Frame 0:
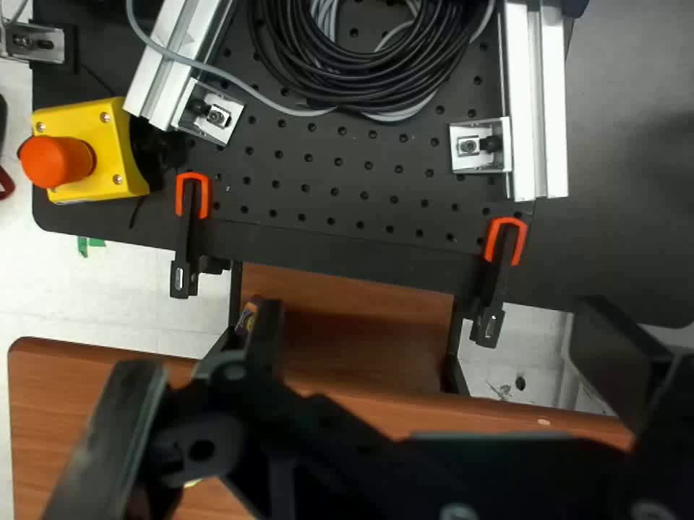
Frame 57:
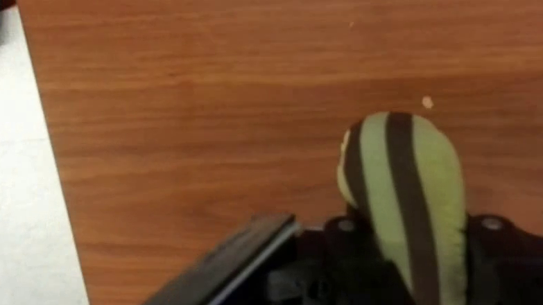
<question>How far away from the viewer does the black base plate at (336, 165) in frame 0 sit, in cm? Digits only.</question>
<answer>44.1</answer>
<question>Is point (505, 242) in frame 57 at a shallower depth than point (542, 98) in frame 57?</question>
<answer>yes</answer>
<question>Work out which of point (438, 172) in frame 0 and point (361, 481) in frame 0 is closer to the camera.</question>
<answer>point (361, 481) in frame 0</answer>
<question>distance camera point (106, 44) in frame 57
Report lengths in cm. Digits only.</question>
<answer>24.5</answer>
